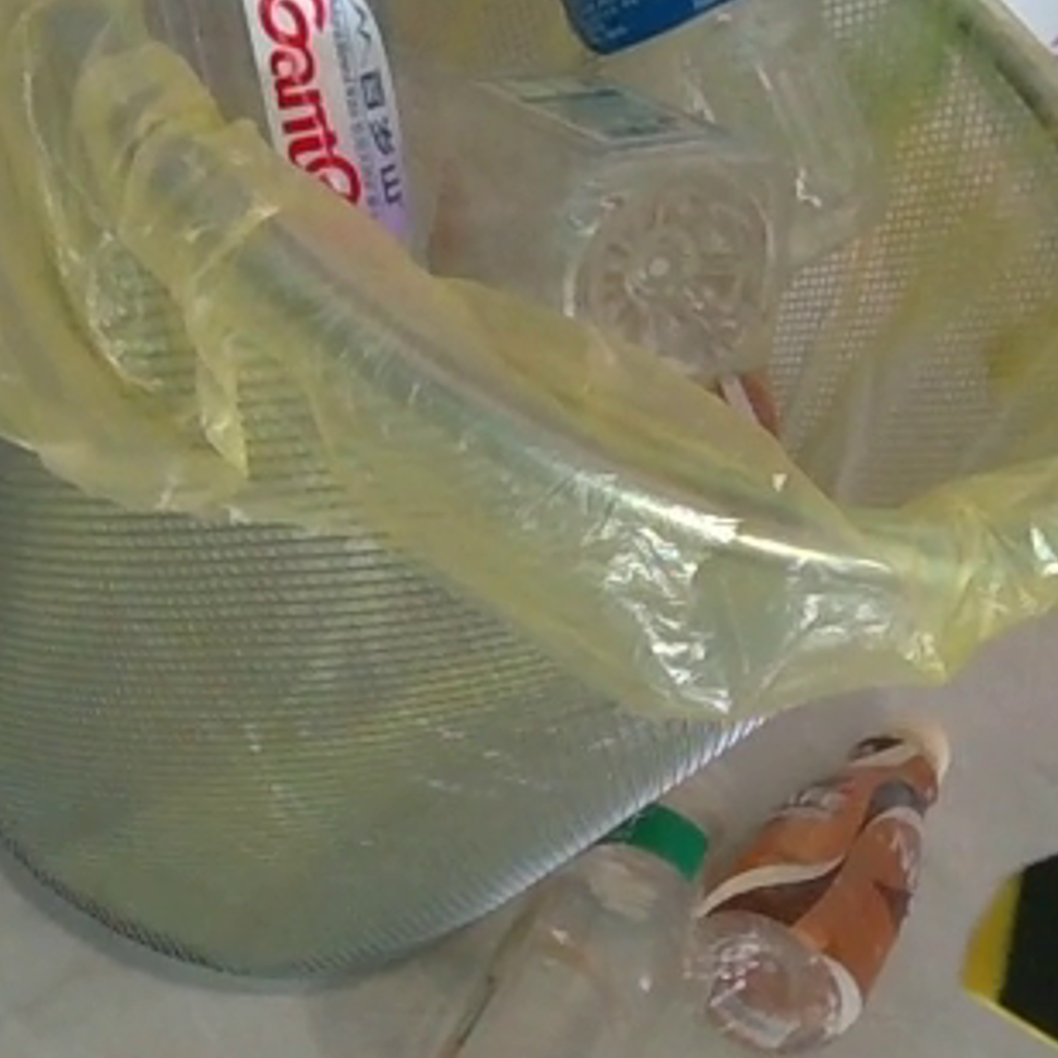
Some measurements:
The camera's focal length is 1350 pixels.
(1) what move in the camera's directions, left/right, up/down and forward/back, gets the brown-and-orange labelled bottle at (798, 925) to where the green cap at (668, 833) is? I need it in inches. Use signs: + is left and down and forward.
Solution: (1.6, -0.9, 0.8)
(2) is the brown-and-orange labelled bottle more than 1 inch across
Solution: Yes
